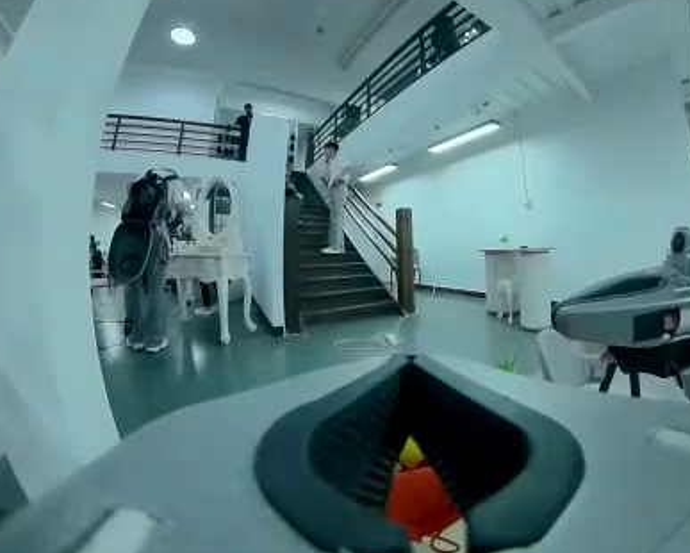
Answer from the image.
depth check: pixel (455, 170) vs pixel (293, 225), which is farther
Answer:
The farther one is pixel (455, 170).
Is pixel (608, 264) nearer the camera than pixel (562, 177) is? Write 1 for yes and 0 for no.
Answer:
1
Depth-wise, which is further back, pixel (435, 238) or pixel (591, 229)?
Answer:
I'd go with pixel (435, 238).
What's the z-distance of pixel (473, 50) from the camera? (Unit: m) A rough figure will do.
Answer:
About 1.8 m from the camera.
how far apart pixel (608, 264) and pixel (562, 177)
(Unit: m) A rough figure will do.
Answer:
Best guess: 1.1 m.
